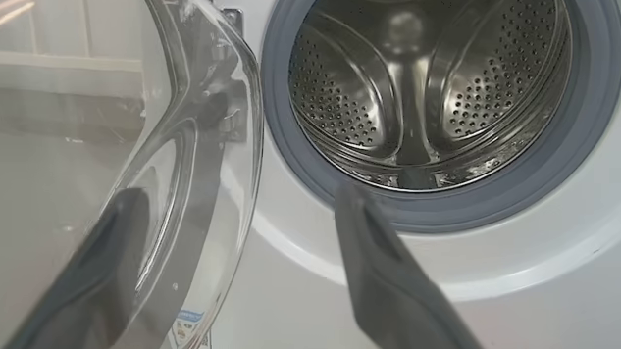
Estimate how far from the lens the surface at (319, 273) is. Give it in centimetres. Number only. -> 62.2
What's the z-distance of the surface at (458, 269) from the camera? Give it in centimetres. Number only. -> 59.7
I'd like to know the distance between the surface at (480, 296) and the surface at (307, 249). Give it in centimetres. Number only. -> 20.5
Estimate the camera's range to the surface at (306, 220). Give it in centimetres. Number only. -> 59.3
